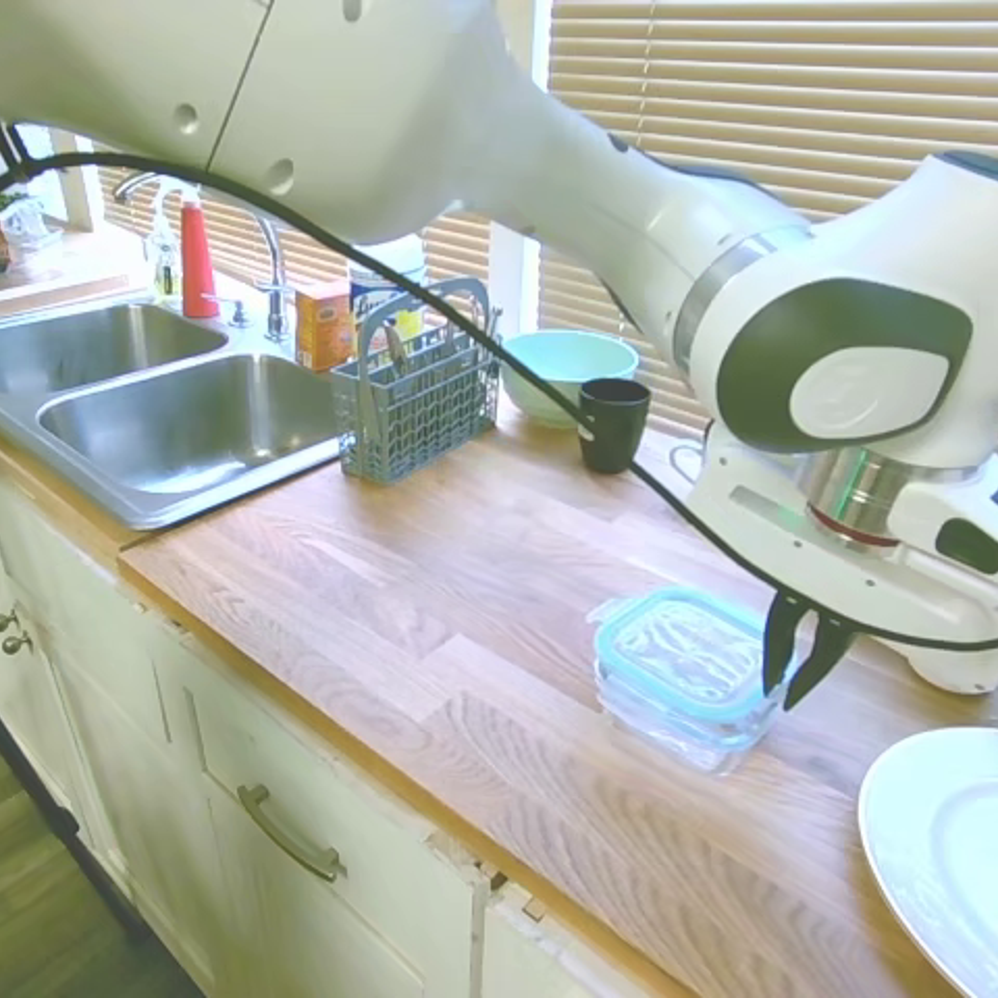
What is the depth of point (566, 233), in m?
0.40
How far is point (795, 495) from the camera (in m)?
0.47
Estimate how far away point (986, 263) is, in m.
0.33
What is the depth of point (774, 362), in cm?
32.8
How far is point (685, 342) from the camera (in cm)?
36.7
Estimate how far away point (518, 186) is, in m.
0.38
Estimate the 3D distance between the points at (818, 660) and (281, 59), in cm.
45.5
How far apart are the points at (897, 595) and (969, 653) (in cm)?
4.4
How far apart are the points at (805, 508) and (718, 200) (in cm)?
18.6
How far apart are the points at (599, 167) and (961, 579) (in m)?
0.28
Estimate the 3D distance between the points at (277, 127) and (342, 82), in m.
0.02
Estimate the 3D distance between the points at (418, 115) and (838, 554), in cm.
35.0
